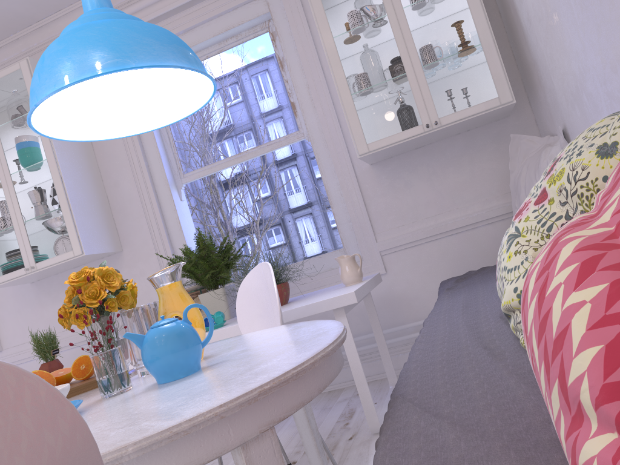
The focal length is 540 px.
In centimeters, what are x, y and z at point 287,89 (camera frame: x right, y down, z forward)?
(-14, -93, 348)

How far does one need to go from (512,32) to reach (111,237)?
2.76 meters

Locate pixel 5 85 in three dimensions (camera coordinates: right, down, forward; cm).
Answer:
(-194, -94, 343)

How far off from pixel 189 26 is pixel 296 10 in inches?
28.9

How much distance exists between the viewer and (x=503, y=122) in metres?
3.01

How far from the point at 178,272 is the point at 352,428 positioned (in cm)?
141

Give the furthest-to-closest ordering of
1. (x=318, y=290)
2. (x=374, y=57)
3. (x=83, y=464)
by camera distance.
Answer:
(x=318, y=290)
(x=374, y=57)
(x=83, y=464)

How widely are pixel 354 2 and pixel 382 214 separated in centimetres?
118

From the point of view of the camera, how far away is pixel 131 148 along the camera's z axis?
365cm

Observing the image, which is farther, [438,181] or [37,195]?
[37,195]

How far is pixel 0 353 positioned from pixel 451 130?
358 cm

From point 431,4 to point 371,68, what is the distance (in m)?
0.43

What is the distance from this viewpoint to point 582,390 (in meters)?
0.49

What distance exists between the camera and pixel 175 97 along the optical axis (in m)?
1.89

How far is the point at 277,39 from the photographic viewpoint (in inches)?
137

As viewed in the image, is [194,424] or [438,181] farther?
[438,181]

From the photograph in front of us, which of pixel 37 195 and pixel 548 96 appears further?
pixel 37 195

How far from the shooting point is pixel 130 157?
12.0 ft

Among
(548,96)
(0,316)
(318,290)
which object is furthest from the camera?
(0,316)

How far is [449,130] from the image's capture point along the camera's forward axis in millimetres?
2856

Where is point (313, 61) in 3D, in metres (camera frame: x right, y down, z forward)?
(0.02, -1.05, 3.28)

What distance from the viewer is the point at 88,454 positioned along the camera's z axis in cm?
50

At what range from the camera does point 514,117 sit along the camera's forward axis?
2.99m
